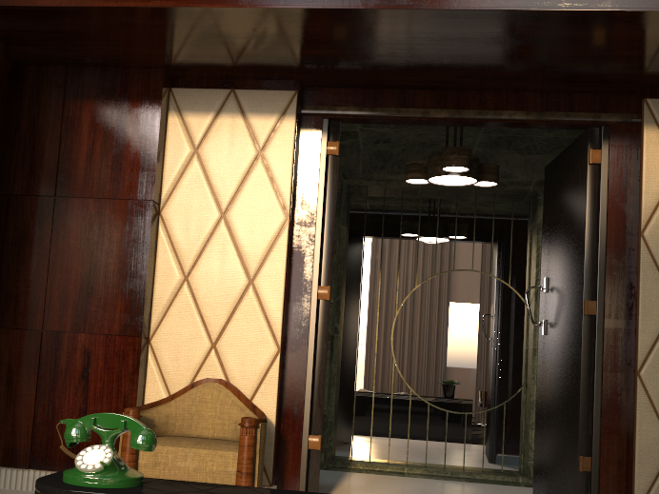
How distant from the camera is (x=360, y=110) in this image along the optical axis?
12.9ft

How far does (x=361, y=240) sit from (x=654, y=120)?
2326 mm

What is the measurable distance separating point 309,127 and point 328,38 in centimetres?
64

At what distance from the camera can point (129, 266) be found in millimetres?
3690

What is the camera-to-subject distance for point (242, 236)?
12.4ft

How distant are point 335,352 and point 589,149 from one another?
2164 millimetres

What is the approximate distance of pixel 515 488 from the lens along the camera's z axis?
4.96 meters

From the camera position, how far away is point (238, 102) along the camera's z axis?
153 inches

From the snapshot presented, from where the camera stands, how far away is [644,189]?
368cm

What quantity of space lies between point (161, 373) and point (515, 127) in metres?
1.97

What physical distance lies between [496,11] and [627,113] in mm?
1076

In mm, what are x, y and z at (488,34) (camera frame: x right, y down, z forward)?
(599, -805, 3286)

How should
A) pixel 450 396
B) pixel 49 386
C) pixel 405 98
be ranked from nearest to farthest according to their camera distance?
pixel 49 386, pixel 405 98, pixel 450 396

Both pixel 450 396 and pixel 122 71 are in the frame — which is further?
pixel 450 396

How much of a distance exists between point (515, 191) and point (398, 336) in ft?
3.92

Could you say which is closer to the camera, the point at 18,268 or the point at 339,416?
the point at 18,268

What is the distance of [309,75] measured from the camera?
383cm

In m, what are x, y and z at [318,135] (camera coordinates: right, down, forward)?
(-0.05, -0.52, 3.95)

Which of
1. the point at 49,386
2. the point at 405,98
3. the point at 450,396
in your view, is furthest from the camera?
the point at 450,396

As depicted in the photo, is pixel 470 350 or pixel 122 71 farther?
pixel 470 350

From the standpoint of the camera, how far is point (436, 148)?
5323mm

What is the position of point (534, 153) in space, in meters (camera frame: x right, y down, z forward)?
(1.26, -0.57, 5.32)

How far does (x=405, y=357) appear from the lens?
218 inches
